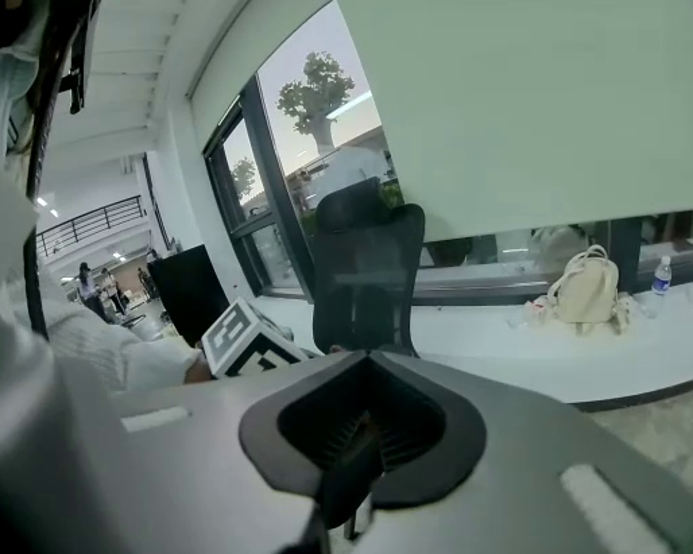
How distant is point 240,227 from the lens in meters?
1.746

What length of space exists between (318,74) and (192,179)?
1.589m

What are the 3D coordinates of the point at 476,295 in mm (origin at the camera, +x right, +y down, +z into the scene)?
(573, 97, 800)

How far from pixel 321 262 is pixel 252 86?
1.273 meters

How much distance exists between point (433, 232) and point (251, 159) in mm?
1389

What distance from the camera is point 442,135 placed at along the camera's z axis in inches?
20.43

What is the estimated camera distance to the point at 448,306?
88.7 cm

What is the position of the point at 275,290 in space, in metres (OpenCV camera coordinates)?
(-0.664, 0.132, 1.910)

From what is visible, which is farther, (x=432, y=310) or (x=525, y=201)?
(x=432, y=310)

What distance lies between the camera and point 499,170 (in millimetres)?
467

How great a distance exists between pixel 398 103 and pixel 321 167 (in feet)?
1.827

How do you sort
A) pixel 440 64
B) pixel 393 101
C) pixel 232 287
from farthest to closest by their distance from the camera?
1. pixel 232 287
2. pixel 393 101
3. pixel 440 64

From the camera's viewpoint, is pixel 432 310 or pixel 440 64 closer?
pixel 440 64

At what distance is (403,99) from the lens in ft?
1.726

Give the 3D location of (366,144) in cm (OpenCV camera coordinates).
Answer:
(7.4, -57.9, 78.1)

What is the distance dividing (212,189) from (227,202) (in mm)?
224

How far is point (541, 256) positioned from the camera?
729mm

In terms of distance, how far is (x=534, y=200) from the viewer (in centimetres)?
43.7

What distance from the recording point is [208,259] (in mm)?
1302

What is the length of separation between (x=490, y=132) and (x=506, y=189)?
0.186 metres

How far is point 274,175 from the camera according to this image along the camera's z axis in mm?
1206

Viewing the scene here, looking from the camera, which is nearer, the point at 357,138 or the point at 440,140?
the point at 440,140

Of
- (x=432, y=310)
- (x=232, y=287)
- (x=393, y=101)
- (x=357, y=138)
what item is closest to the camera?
(x=393, y=101)
